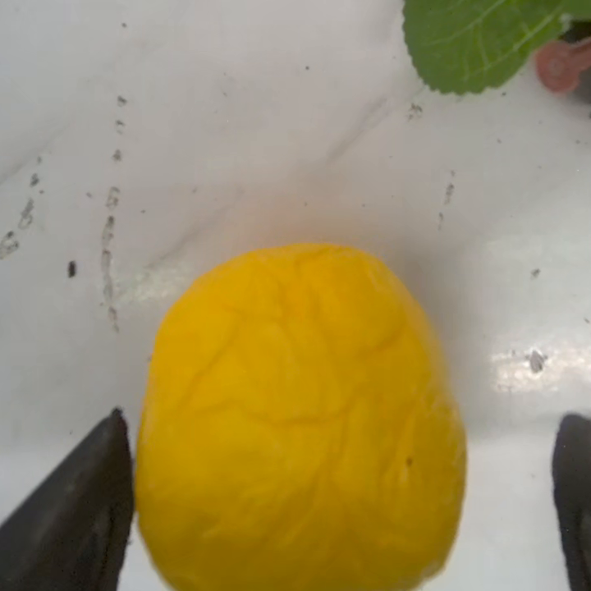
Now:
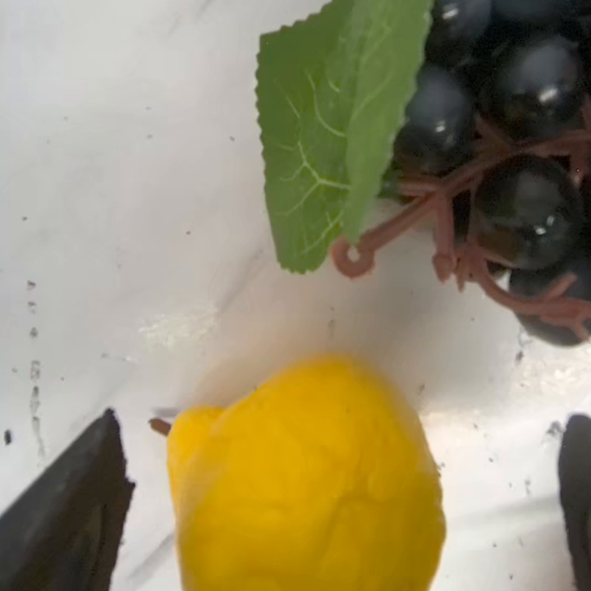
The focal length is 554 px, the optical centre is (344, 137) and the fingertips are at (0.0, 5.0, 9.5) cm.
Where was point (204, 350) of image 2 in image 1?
[307, 200]
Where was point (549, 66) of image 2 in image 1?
out of view
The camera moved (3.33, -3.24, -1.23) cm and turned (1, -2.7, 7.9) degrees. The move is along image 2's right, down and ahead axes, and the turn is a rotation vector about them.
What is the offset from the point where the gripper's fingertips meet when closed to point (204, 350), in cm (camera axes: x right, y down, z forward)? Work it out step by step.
Same point in image 1: (307, 200)
Lens distortion: small
With the camera's turn undone = (307, 200) rotated by (-1, 2.7, -7.9) degrees = (343, 212)
Shift in x = 343 − 204 = 139 px
Pixels from centre = 343 − 344 = -1 px
Depth = (focal length × move right − pixels from centre × move ahead) ÷ shift = (554 × 3.33 − (-1) × (-1.23)) ÷ 139 = (1844.82 − 1.23) ÷ 139 = 1843.59 ÷ 139 = 13.3 cm
Right of the camera ≈ -3.3 cm
Down from the camera ≈ 4.8 cm
From the fingertips = (right, down, depth) − fingertips = (-3.3, 4.8, 13.3) − (0.0, 5.0, 9.5) = (-3.3, -0.2, 3.8) cm
Between the fingers? no
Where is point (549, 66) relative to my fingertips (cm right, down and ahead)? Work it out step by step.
Same point in image 1: out of view, so can't triangulate
Depth by eye ≈ 9.3 cm
Right of the camera = (x − centre x) × depth ÷ focal length = (549 − 344) × 9.3 ÷ 554 = 3.4 cm
Down from the camera = (y − centre y) × depth ÷ focal length = (66 − 137) × 9.3 ÷ 554 = -1.2 cm
From the fingertips = (right, down, depth) − fingertips = (3.4, -1.2, 9.3) − (0.0, 5.0, 9.5) = (3.4, -6.2, -0.2) cm
Between the fingers? no
